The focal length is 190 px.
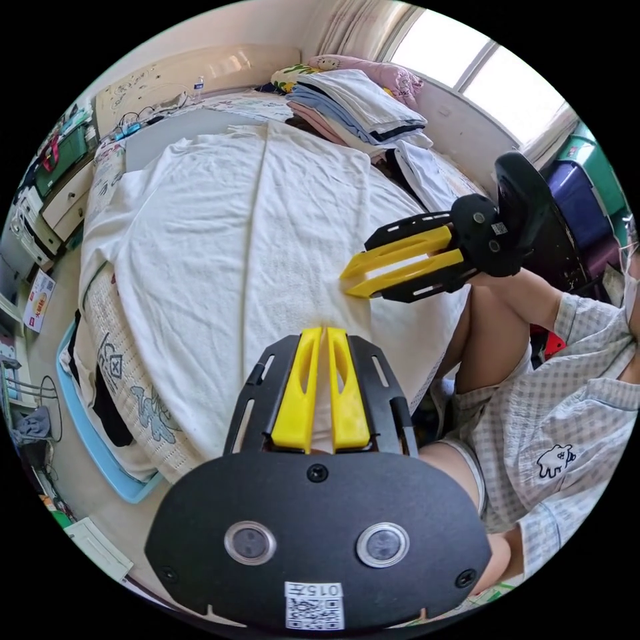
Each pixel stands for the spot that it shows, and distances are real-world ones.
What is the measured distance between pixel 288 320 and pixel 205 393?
0.454ft

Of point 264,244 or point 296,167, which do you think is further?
point 296,167

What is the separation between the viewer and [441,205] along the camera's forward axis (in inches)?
18.19

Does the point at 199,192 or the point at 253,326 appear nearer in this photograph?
the point at 253,326

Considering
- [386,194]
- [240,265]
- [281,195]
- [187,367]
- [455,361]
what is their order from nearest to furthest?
1. [187,367]
2. [240,265]
3. [281,195]
4. [386,194]
5. [455,361]

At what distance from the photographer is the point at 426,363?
27.0cm

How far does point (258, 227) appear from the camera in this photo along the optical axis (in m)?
0.275

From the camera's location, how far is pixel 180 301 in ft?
0.701

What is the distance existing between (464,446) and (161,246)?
775 millimetres

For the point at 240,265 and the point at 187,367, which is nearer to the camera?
the point at 187,367

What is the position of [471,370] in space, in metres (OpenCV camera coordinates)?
(0.444, 0.134, 0.437)

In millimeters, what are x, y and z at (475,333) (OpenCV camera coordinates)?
(436, 23, 425)

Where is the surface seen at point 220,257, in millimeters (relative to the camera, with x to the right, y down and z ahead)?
(-153, -101, 247)

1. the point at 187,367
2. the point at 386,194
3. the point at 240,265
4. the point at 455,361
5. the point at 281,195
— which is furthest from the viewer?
the point at 455,361

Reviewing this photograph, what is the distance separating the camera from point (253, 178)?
0.321m

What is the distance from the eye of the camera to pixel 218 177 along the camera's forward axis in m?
0.304

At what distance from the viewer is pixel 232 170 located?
1.051ft

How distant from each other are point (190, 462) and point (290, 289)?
0.274 meters

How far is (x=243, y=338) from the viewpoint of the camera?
219mm

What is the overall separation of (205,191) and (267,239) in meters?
0.214

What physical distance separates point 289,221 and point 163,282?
0.748 ft

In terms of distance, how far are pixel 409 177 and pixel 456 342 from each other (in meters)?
0.539

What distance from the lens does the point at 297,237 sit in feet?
0.932
